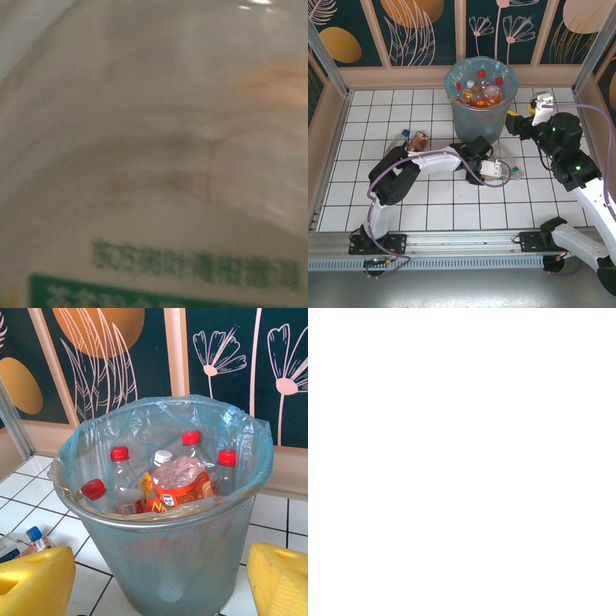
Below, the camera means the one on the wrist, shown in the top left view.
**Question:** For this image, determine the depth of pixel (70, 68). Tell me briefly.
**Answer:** Its depth is about 10.9 centimeters.

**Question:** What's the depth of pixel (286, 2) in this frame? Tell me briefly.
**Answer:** Approximately 9.0 centimeters.

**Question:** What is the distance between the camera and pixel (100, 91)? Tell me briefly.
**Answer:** It's about 10.4 centimeters away.

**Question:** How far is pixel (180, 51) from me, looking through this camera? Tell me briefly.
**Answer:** 9.7 centimeters, roughly.

